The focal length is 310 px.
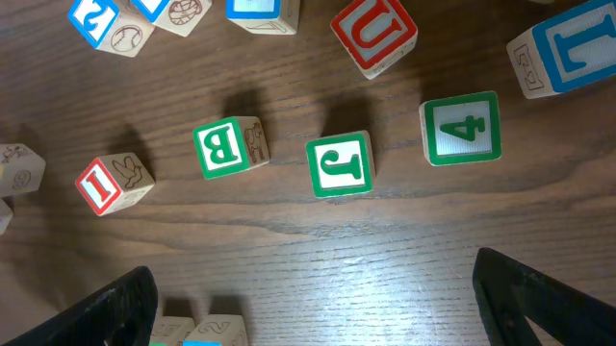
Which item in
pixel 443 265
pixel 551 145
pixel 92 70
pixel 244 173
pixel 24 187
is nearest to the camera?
pixel 551 145

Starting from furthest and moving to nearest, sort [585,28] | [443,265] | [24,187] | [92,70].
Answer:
[24,187] → [92,70] → [443,265] → [585,28]

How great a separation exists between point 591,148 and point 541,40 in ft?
0.219

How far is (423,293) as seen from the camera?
0.608 feet

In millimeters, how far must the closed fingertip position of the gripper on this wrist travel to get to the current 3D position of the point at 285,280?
122

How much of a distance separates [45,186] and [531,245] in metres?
0.352

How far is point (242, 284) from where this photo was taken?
22.0cm

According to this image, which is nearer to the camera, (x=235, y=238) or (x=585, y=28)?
(x=585, y=28)

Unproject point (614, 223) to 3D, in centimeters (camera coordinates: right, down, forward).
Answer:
(15.4, 2.6, 15.4)

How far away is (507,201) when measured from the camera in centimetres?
16.6

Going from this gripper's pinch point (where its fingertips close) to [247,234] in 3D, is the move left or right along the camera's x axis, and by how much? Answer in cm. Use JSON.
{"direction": "left", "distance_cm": 3.9}

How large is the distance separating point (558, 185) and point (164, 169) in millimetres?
240

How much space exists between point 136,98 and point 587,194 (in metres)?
0.277

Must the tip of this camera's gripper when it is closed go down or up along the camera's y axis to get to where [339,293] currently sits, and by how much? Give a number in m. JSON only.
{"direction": "down", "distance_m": 0.044}

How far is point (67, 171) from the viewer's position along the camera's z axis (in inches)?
9.80

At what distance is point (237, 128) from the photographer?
0.169m

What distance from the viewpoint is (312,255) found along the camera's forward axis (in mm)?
201

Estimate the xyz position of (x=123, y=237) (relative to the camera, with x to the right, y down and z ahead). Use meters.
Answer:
(-0.142, 0.052, 0.243)

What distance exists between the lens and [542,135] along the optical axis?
0.157m

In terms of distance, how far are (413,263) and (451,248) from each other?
2.3 centimetres

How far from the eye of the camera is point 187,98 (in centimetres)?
20.9

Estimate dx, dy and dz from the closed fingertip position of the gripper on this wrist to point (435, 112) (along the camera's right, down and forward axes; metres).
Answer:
(0.059, -0.061, 0.046)

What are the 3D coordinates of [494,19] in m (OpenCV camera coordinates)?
(0.095, -0.076, 0.155)

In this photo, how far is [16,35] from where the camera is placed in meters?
0.242

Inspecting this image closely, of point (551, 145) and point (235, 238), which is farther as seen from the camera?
point (235, 238)

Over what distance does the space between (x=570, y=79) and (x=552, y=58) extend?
0.43 inches

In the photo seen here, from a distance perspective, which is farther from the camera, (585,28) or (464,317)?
(464,317)
